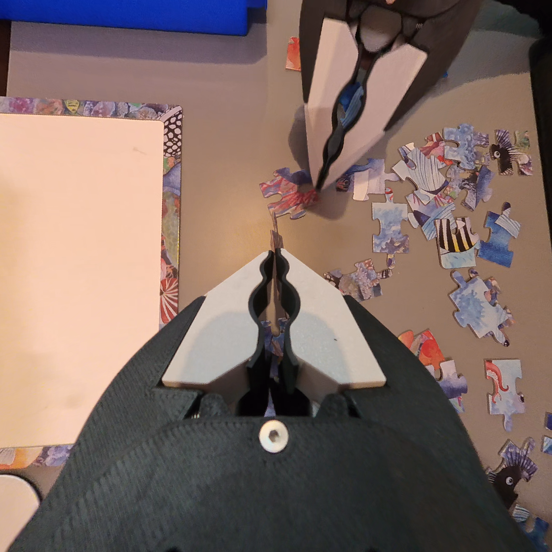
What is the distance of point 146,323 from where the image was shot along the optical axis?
0.193 meters

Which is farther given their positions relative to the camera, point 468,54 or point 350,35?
point 468,54

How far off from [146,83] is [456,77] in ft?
0.988

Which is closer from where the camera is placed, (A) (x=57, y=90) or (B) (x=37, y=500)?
(B) (x=37, y=500)

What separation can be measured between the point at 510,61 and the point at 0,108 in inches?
19.06

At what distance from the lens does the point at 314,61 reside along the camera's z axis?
0.145m

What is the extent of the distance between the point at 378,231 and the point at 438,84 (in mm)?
164

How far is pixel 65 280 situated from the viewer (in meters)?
0.191

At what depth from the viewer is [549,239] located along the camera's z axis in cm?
22.6

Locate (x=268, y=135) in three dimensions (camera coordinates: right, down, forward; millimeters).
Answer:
(-7, -130, 215)

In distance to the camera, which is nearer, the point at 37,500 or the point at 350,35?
the point at 350,35

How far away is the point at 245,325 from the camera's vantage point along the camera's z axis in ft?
0.266

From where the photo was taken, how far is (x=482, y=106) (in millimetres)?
233

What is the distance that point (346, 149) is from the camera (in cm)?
17.3

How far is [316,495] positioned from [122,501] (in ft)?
0.112

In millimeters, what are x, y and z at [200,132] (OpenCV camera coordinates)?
(-69, -131, 210)

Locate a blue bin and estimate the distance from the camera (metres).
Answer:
(119, 15), 0.201 metres

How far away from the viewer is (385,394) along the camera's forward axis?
6.1cm
